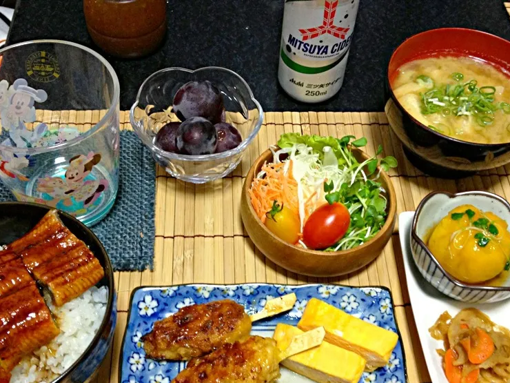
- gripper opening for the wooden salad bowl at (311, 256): 8.2 centimeters
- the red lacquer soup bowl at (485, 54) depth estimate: 50.6 centimeters
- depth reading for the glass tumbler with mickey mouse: 47.5 centimeters
